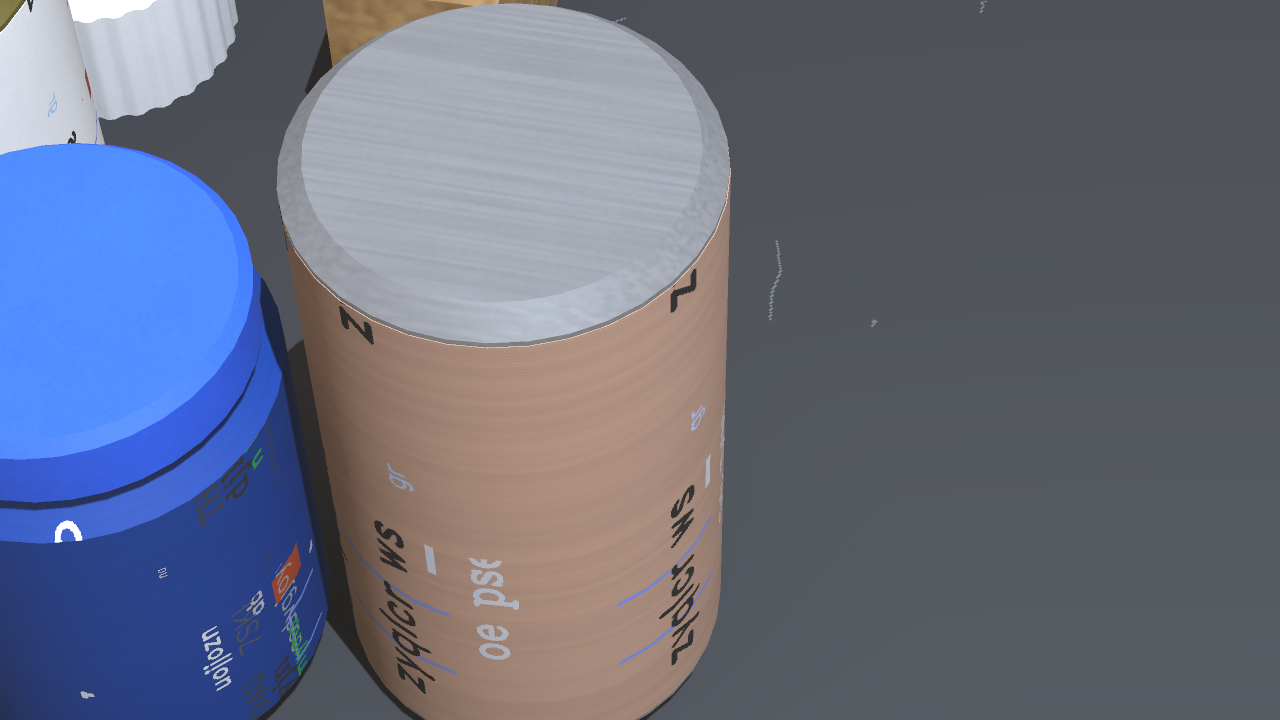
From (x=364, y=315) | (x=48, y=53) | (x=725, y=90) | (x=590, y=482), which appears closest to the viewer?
(x=364, y=315)

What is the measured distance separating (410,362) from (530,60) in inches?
2.03

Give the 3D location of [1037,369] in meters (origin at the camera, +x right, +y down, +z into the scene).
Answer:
(0.077, 0.002, 0.508)

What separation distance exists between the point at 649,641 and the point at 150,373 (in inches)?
3.92

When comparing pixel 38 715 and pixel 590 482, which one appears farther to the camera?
pixel 38 715

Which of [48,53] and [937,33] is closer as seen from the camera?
[48,53]

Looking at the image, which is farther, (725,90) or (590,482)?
(725,90)

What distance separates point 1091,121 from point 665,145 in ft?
0.625

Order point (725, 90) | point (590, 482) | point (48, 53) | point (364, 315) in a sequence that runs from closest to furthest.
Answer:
point (364, 315) < point (590, 482) < point (48, 53) < point (725, 90)

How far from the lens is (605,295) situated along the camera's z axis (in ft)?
1.198

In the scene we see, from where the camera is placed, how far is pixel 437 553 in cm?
40.9

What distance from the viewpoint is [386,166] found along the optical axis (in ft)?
1.240

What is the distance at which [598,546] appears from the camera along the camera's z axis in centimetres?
40.8

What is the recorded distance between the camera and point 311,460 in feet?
1.629

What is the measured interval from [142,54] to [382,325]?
0.193m

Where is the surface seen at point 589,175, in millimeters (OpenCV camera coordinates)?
(-7, -26, 377)

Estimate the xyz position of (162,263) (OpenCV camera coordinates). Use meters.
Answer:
(-0.073, -0.015, 0.403)

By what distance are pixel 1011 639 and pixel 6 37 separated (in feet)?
0.664

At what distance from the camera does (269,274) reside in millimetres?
524

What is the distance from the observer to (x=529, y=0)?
1.759ft

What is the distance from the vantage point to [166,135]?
54.7 cm

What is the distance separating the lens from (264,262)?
526 millimetres

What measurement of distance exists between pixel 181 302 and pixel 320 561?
7.6cm
